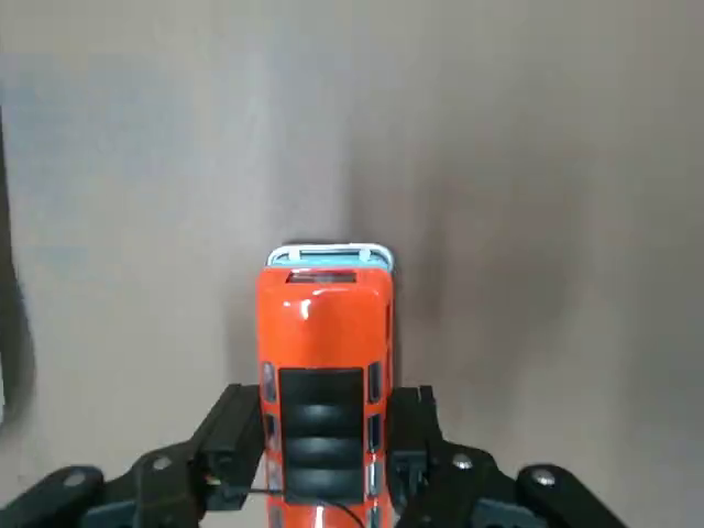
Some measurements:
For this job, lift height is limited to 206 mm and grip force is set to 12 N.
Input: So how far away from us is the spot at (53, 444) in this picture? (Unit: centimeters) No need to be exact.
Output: Roughly 20 centimeters.
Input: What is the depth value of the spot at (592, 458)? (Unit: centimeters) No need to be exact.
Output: Roughly 19 centimeters.
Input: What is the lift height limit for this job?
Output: 206 mm
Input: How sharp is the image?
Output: Somewhat soft and low-resolution
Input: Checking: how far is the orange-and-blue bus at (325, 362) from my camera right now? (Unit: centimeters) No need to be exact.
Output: Roughly 13 centimeters.
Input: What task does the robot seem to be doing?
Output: It seems to be gripping a toy vehicle to pick it up or put it down.
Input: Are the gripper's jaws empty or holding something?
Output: The jaws are on either side of a toy vehicle and appear to be holding it.
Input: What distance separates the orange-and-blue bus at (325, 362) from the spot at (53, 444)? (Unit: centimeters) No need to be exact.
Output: Roughly 16 centimeters.
